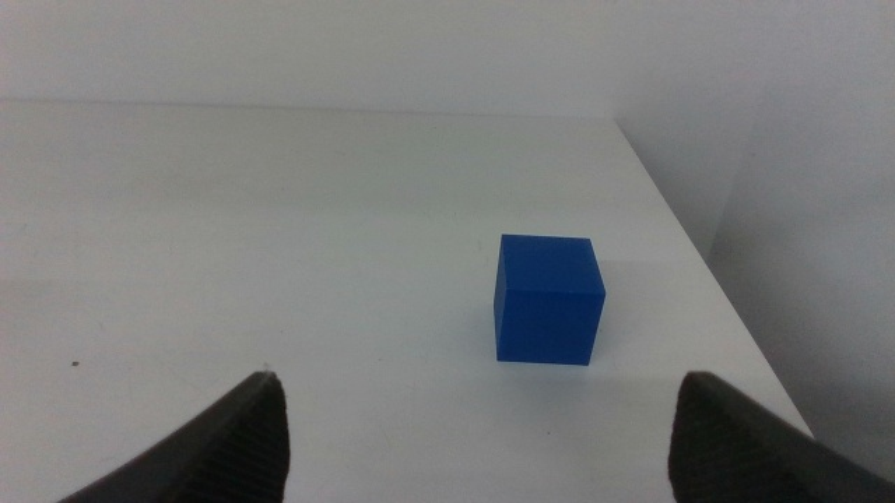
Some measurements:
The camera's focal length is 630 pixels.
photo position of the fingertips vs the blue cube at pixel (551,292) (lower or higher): lower
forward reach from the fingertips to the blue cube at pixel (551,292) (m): 0.179
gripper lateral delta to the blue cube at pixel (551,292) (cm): 4.4 right
